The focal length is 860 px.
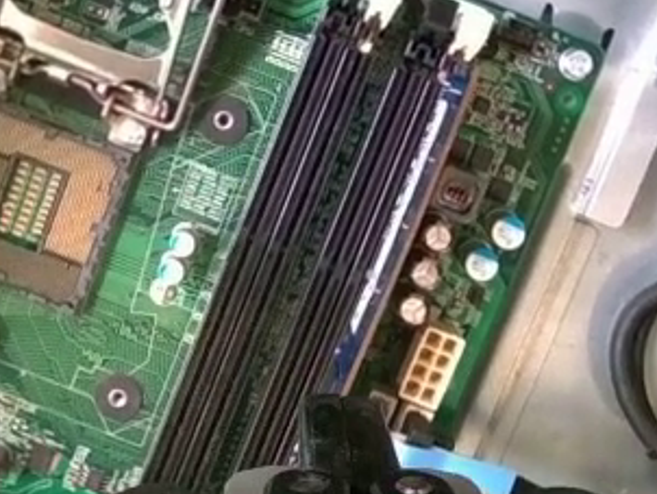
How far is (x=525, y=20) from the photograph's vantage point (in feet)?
0.673

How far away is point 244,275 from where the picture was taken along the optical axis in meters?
0.209

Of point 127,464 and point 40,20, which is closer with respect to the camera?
point 40,20

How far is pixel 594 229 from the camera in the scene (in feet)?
0.757

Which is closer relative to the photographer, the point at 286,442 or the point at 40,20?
the point at 40,20

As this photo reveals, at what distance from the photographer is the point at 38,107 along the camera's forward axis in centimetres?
20.4

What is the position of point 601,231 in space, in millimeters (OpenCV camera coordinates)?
(71, -4, 231)

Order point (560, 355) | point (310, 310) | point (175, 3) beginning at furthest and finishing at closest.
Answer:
point (560, 355) > point (310, 310) > point (175, 3)

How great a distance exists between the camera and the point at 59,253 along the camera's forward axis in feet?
0.691

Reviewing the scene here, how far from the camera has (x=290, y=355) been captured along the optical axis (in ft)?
0.696

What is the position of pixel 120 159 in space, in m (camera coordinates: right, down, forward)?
(-0.051, -0.021, 0.206)

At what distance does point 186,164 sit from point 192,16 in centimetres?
3.6

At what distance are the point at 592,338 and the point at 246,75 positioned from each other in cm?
11.6

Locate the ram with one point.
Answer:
[401, 201]

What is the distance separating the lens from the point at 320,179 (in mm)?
205

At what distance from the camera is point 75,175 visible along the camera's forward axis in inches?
8.14

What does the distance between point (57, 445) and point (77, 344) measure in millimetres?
27

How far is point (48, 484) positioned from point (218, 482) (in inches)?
1.76
